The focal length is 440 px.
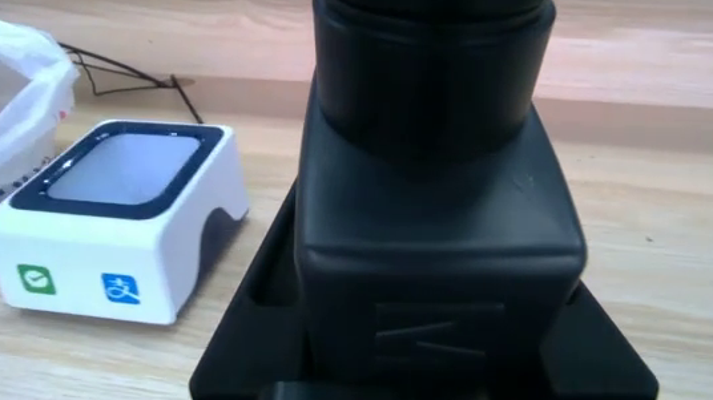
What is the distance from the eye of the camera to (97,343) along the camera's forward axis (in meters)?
0.217

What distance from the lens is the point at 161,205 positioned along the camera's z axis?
0.688 ft

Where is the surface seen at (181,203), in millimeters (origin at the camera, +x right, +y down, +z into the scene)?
(-85, 2, 214)

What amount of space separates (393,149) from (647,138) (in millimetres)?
451

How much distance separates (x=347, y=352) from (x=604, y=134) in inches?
17.48

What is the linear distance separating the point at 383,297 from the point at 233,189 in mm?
234

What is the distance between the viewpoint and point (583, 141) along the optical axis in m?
0.412

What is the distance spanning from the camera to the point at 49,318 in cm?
23.1

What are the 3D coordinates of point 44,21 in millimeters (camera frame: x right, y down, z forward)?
(-422, -242, 594)

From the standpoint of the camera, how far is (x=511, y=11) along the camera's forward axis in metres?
0.053

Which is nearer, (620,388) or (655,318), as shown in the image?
(620,388)

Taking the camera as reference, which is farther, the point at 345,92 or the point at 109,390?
the point at 109,390

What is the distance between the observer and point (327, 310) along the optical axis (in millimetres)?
62

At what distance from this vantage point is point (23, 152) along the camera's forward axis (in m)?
0.301

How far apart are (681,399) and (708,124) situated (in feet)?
1.231

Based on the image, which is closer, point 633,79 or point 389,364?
point 389,364

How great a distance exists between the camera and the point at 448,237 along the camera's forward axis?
58mm
